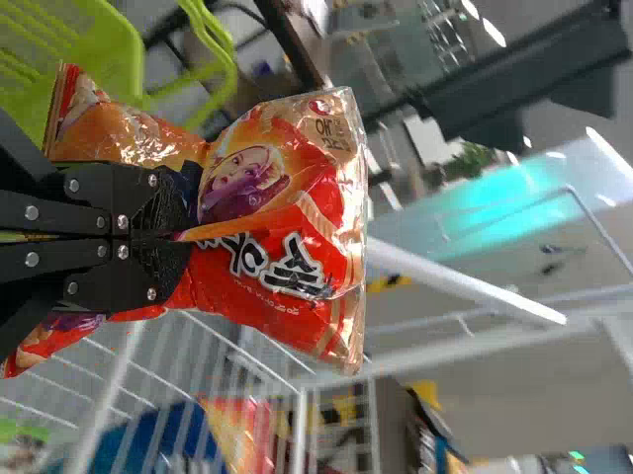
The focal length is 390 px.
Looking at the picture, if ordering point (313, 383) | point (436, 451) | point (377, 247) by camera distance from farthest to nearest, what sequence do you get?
point (436, 451) → point (313, 383) → point (377, 247)

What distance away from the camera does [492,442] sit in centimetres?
178.9

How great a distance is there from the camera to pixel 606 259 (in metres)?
1.51

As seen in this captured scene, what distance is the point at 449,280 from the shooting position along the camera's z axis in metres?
0.34

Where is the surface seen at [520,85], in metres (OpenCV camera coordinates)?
(0.804, -0.604, 1.557)

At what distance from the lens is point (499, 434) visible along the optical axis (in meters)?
1.73

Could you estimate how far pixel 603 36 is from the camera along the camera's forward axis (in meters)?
1.47

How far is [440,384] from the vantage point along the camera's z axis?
5.125ft

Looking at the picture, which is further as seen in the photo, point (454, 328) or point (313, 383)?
point (454, 328)

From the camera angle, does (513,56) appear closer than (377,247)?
No

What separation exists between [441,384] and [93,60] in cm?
158.9

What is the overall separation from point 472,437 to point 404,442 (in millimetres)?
725

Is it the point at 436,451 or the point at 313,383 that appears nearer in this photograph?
the point at 313,383

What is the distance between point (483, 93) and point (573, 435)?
1.56m

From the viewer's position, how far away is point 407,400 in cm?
140.7

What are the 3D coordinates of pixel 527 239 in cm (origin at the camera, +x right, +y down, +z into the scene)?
(94.8, 2.2, 177.8)

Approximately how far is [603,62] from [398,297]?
4.250 ft

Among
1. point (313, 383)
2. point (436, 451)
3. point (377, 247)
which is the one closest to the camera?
point (377, 247)

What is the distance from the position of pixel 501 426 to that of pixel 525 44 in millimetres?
1608

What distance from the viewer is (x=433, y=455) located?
1.24 metres

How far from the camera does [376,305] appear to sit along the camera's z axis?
2021 mm

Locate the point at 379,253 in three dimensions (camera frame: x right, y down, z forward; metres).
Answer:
(0.047, 0.015, 0.318)

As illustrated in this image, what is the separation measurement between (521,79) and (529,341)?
1.49 meters
